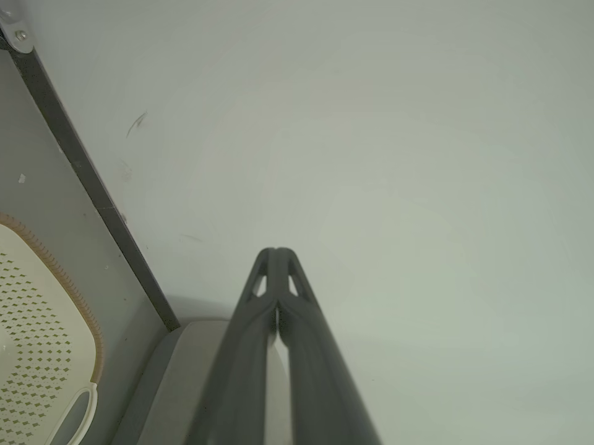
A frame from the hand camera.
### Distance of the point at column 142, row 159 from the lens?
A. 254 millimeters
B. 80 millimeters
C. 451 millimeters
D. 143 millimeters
C

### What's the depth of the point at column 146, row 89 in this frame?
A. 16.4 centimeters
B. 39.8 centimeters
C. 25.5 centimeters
B

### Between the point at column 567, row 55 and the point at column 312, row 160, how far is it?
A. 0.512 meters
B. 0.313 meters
B

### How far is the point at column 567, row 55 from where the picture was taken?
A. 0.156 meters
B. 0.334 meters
B

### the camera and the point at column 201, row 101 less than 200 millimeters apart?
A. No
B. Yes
A

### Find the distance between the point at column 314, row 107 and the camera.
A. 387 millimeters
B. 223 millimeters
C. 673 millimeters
A

